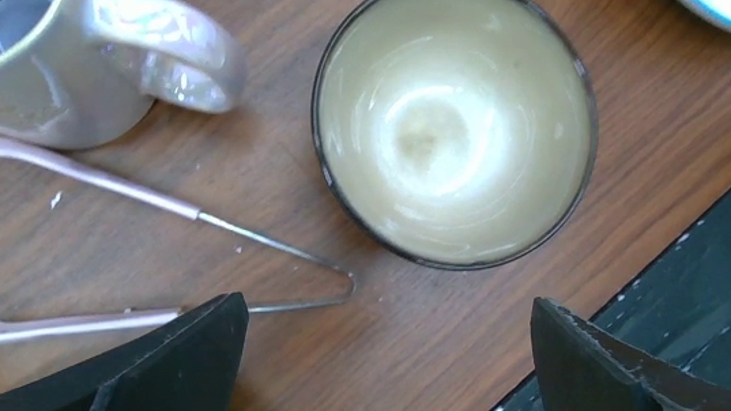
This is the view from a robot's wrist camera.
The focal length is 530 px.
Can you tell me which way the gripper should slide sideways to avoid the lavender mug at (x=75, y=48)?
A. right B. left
A. right
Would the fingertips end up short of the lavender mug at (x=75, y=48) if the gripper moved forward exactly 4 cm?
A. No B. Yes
B. Yes
